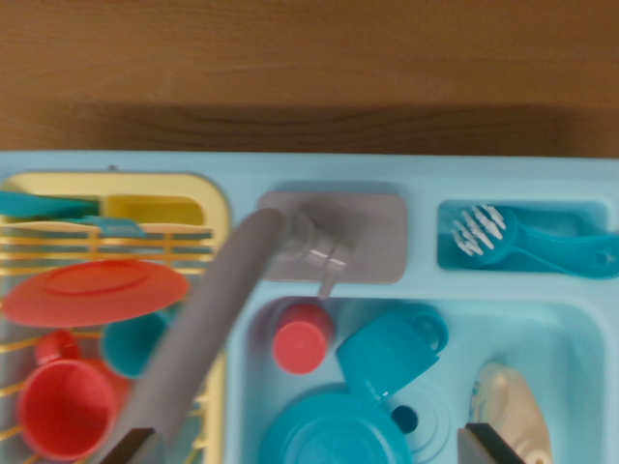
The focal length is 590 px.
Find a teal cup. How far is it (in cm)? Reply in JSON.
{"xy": [394, 348], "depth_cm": 34.8}
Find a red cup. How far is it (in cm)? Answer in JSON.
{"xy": [304, 337], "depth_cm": 33.9}
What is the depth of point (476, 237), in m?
0.342
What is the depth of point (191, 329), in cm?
16.6
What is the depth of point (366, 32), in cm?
43.5
